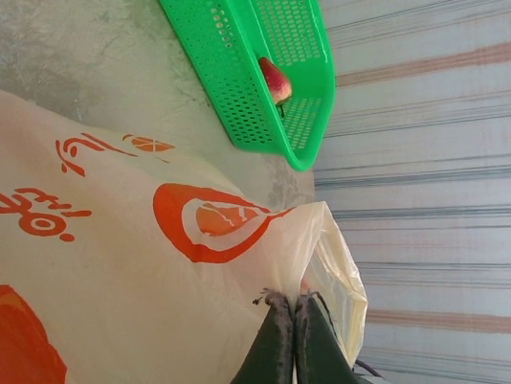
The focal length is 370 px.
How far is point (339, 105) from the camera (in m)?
0.829
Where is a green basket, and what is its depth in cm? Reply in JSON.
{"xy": [212, 10], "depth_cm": 36.0}
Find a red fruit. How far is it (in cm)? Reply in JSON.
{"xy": [278, 85], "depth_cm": 54.2}
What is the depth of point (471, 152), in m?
0.731
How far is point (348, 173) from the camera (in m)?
0.829
